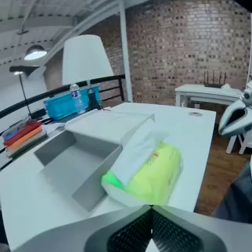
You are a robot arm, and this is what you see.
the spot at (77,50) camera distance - 16.7 inches.
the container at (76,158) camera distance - 13.0 inches.
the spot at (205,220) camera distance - 1.9 inches.
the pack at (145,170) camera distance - 6.1 inches.
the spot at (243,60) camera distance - 44.9 inches.
